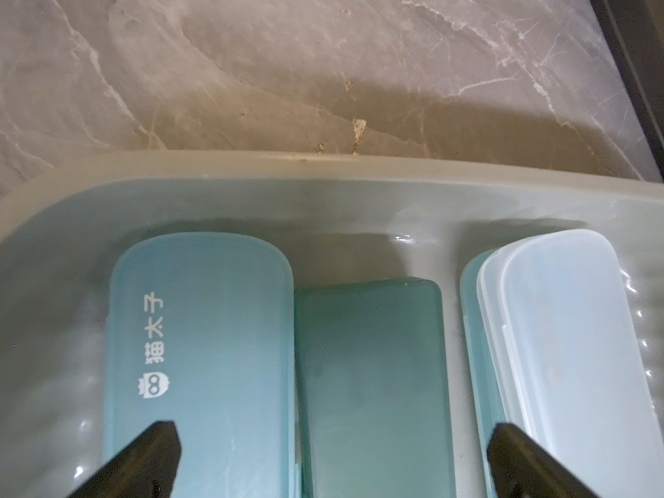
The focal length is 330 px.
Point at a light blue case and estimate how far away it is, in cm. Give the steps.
Position in the image: (199, 326)
Edges: (104, 395), (294, 395)
Apparent span = 294 - 104 = 190 px
True span: about 7.5 cm
Depth = focal length * true span / apparent span = 330 * 7.5 / 190 = 13.0 cm
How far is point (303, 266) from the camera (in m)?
0.171
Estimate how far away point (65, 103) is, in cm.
15.2
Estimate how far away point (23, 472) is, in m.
0.120
